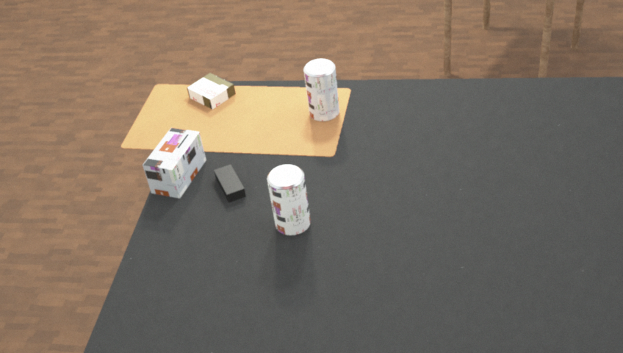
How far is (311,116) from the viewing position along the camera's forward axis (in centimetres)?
172.6

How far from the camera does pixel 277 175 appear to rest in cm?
141.7

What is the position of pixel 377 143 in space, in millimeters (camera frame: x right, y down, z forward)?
(136, -69, 1652)

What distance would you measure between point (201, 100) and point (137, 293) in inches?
21.90

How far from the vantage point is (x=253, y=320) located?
1332 mm

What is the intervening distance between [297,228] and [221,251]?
0.475 ft

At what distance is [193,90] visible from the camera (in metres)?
1.812

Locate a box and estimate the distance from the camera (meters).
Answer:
(211,90), 1.804 meters

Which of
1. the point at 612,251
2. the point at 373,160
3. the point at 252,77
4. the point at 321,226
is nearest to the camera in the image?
the point at 612,251

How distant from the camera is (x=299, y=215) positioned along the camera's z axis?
1.441 meters

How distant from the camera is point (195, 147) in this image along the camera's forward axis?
1612mm

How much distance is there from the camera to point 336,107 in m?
1.711

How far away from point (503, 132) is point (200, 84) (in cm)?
68.7

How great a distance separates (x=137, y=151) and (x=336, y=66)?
2.924 ft

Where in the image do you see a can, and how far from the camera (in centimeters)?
[322,90], 166.4 centimeters

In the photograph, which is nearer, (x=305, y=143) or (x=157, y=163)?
(x=157, y=163)

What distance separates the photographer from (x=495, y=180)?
1530mm

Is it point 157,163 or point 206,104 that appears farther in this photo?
point 206,104

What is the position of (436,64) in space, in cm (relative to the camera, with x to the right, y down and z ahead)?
(50.4, -45.3, 323.0)
